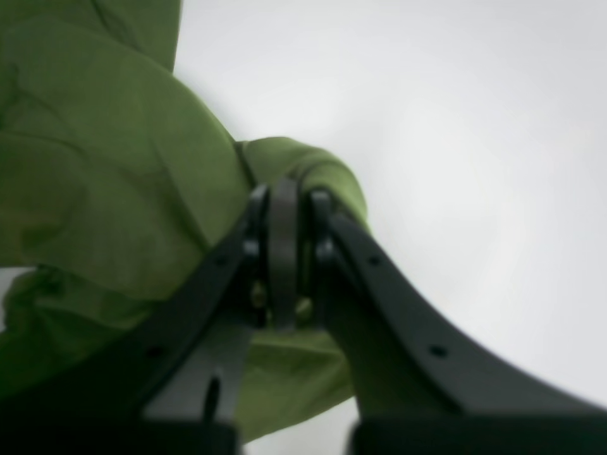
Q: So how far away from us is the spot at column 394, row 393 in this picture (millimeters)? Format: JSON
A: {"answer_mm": 65}
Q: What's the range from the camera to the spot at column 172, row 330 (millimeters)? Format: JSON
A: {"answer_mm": 62}
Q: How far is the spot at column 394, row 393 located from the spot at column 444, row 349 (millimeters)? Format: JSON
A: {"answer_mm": 15}
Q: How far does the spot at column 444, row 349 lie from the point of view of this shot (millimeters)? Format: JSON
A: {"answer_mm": 58}
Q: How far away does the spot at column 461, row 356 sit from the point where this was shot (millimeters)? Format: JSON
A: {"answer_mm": 56}
